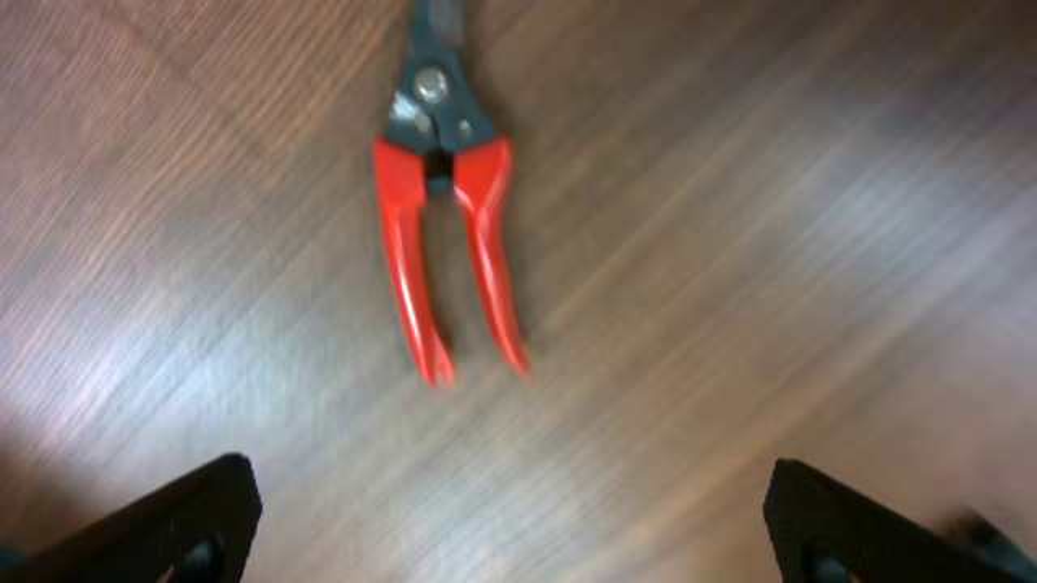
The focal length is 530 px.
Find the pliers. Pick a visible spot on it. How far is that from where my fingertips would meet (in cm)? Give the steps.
Where the fingertips would meet: pixel (512, 483), depth ≈ 9.5 cm
Pliers: pixel (441, 148), depth ≈ 19.4 cm
Ahead = object depth − fingertip depth = 19.4 − 9.5 = 9.9 cm
Right of the fingertips ≈ -2.6 cm
Down from the fingertips ≈ -8.7 cm
Total distance = √(ahead² + right² + down²) = √(9.9² + (-2.6)² + (-8.7)²) = 13.4 cm
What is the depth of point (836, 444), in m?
0.249
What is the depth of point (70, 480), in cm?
24.3
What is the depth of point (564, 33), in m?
0.193
